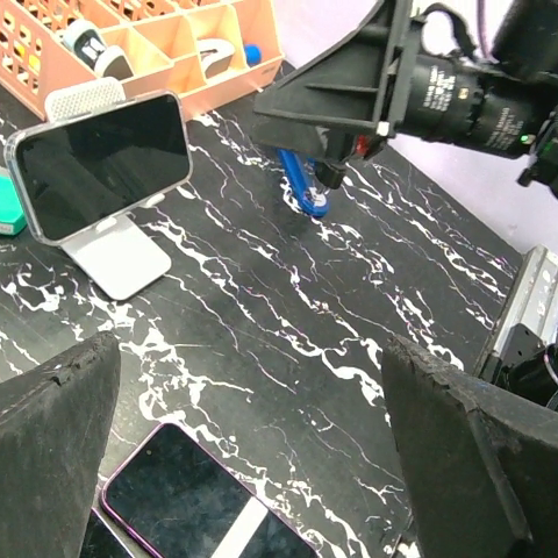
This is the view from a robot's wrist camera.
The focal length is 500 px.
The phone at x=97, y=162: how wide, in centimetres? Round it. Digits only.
7
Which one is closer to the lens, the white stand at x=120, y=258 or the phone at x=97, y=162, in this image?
phone
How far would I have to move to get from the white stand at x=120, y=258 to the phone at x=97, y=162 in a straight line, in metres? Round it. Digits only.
0.09
